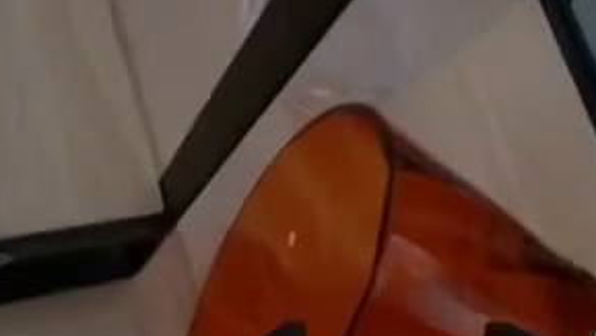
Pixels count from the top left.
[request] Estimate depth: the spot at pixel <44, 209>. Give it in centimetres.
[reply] It's 13.9 cm away.
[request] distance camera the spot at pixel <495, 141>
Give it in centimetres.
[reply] 26.6 cm.
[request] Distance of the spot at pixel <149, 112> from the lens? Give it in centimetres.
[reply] Estimated at 20.8 cm.
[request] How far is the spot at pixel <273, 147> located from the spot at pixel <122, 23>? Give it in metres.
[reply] They're about 0.060 m apart.
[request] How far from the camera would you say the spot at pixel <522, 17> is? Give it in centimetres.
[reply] It's about 30.6 cm away.
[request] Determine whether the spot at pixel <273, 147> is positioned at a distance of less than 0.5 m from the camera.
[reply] yes
